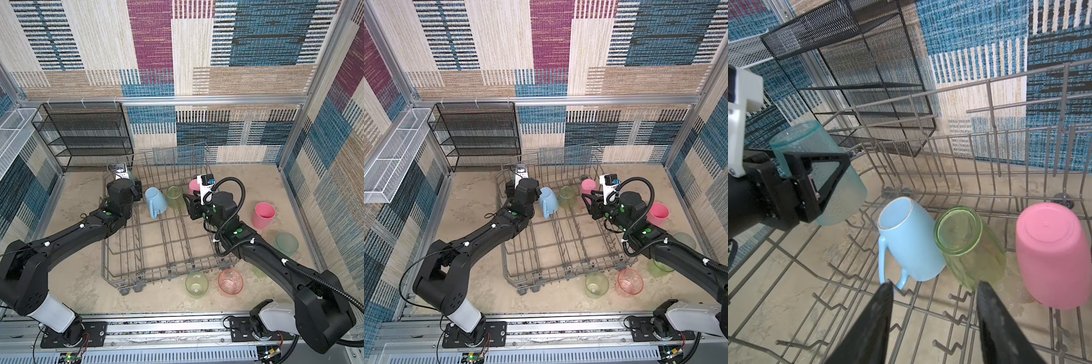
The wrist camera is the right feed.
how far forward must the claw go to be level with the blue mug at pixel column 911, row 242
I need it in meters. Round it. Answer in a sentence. Only counting the approach direction, the blue mug at pixel column 911, row 242 is forward of the fingertip plane by 0.15 meters.
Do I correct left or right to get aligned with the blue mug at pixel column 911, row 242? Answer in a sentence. With the gripper as reference, the blue mug at pixel column 911, row 242 sits to the left.
